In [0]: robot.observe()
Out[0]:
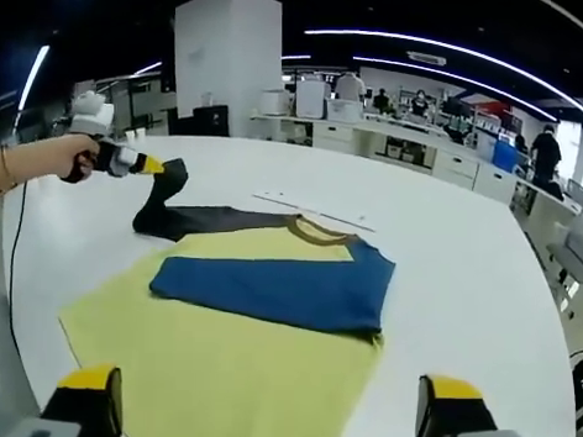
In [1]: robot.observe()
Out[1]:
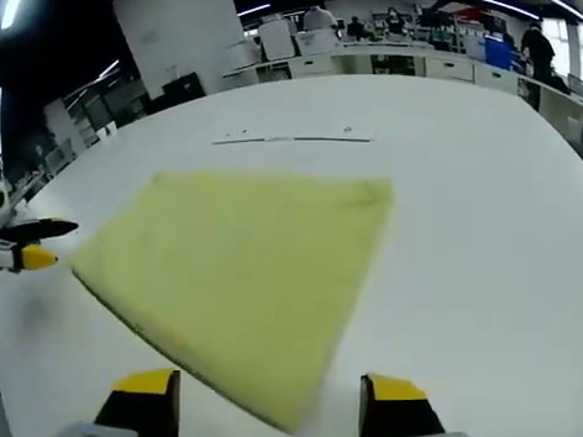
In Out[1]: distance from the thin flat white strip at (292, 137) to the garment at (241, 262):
26.3cm
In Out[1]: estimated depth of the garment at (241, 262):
20.8cm
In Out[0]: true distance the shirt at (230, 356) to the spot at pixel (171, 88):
361.8cm
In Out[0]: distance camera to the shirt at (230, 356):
23.5cm
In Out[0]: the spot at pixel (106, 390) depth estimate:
6.1cm
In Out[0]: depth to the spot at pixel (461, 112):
440.2cm
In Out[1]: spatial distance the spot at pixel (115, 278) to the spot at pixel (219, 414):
19.1cm
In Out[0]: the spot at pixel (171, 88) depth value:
290.3cm
